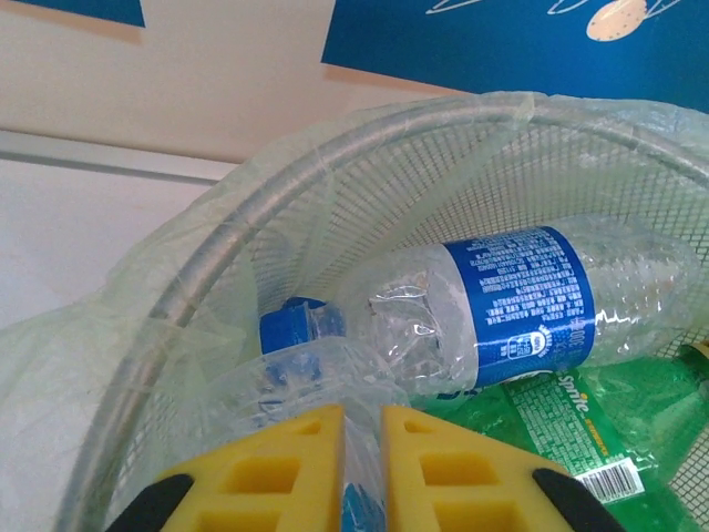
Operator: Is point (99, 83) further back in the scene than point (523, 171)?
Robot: Yes.
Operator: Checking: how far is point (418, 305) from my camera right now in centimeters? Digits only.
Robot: 14.8
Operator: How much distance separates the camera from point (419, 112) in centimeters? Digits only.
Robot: 12.7
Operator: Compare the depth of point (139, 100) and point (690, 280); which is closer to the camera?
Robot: point (690, 280)
